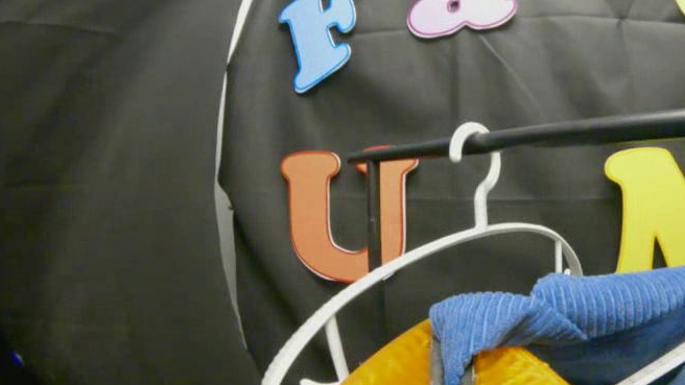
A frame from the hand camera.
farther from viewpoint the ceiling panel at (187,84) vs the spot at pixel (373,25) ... Not visible
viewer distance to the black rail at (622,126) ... 13cm
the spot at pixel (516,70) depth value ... 47cm
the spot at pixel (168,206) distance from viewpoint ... 64cm
